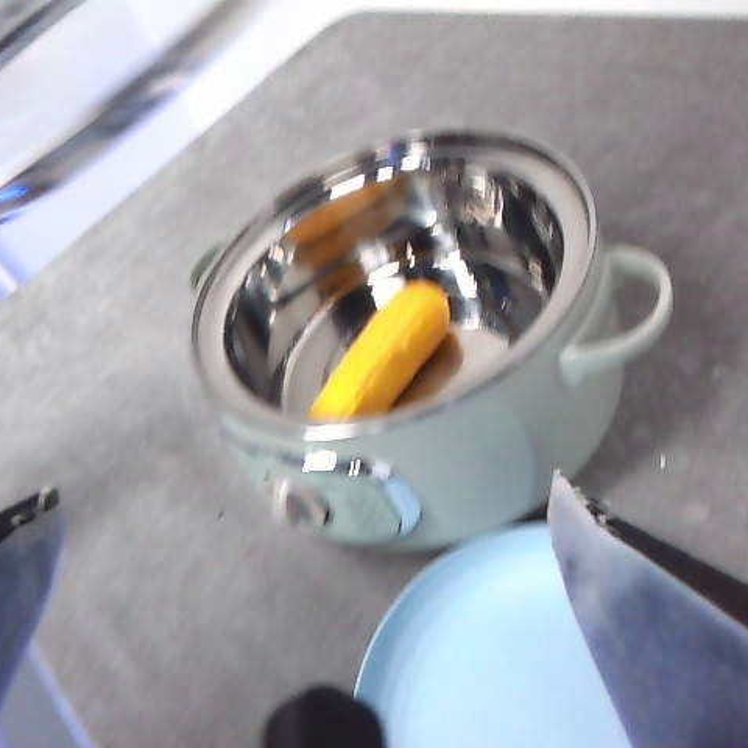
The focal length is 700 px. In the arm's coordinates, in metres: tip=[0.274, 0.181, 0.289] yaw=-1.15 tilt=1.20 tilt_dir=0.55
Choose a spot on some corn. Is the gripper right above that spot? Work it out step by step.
Corn: pixel (382, 349)
Where the gripper would land: below the picture
Offset right in the picture ≈ -0.016 m
Offset up in the picture ≈ 0.239 m
Picture right, in the arm's axes = (cos(yaw), sin(yaw)) = (cos(-1.15), sin(-1.15)) = (0.408, -0.913)
Picture up, in the arm's axes = (-sin(yaw), cos(yaw)) = (0.913, 0.408)
Move = offset right × picture right + offset up × picture up = -0.016 × (0.408, -0.913) + 0.239 × (0.913, 0.408) = (0.212, 0.112) m
Goal = tip + move = (0.274, 0.181) + (0.212, 0.112) = (0.486, 0.293) m
Length of the move = √(0.212² + 0.112²) = 0.240 m
Lined up (within 0.02 m)? 0.240 ≥ 0.02, so no
